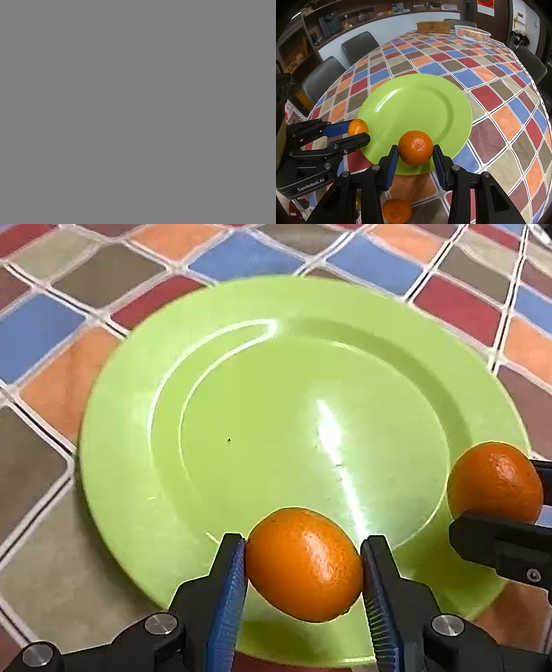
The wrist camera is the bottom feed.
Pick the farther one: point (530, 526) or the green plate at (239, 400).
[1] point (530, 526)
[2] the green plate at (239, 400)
[2] the green plate at (239, 400)

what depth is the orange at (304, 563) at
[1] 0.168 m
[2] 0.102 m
[2] 0.102 m

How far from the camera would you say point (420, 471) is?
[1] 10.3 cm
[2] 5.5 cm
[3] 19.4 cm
[3] 19.4 cm

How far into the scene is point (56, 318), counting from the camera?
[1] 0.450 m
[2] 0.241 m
[2] 0.241 m

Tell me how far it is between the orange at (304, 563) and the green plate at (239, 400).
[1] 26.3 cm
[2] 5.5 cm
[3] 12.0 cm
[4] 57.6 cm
[3] 12.0 cm

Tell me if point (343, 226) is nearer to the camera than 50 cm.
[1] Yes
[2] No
[1] Yes

